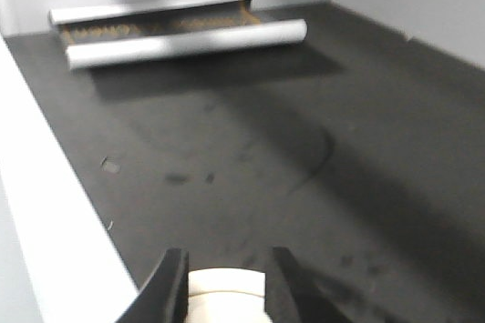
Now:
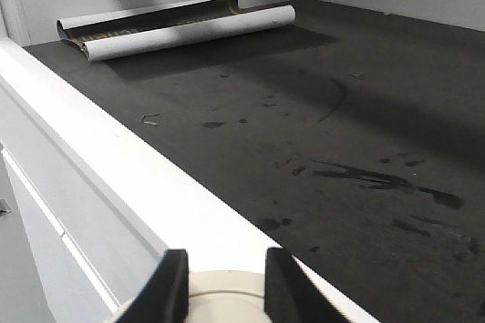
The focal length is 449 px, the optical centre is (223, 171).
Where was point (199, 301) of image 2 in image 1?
moved
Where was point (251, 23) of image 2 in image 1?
[254, 38]
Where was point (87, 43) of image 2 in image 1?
[70, 48]
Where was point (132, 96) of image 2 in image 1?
[103, 125]
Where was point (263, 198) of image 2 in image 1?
hidden
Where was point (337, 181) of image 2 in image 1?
hidden
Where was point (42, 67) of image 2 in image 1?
[16, 75]
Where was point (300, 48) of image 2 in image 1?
[301, 77]
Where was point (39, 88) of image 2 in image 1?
[4, 106]
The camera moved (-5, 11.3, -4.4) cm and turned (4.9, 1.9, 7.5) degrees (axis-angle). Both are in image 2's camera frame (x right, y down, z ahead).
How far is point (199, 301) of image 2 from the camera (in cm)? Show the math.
In image 1: it moved, so can't triangulate
Depth ~ 12.0 cm
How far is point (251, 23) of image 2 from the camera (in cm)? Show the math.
In image 1: (254, 38)
Lens distortion: small
With the camera's turn undone = (254, 38) rotated by (-4.9, -1.9, -7.5) degrees = (224, 77)
Parallax in y = 77 - 23 = 54 px
Pixels from centre = 77 - 171 = -94 px
Depth = (focal length * move down - pixels from centre * move ahead) / parallax = (449 * 11.3 - (-94) * (-4.4)) / 54 = (5073.7 - 413.6) / 54 = 4660.1 / 54 = 86.3 cm
